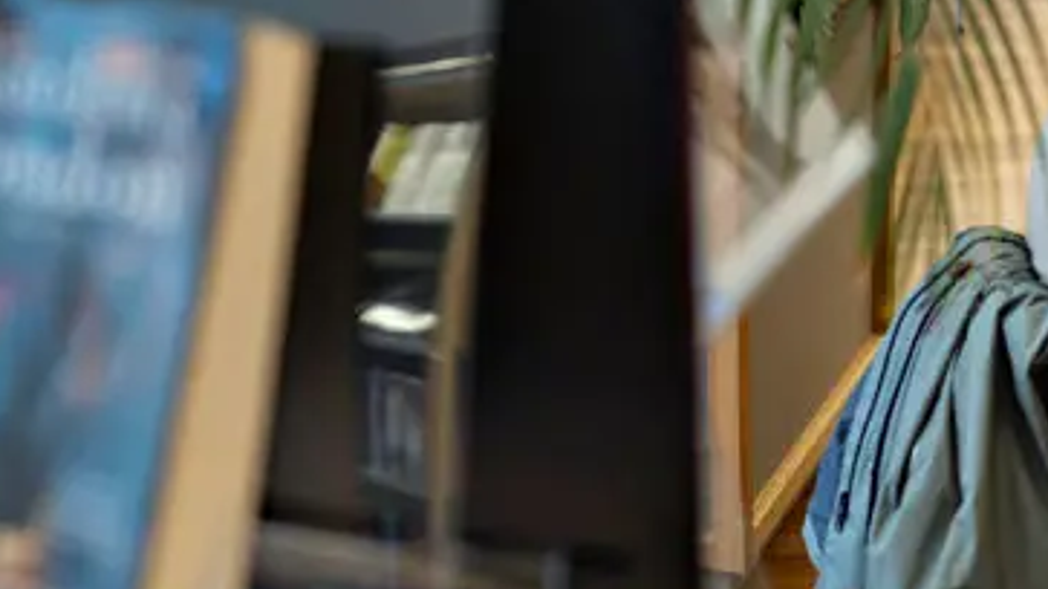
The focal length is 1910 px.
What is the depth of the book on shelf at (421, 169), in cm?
69.7
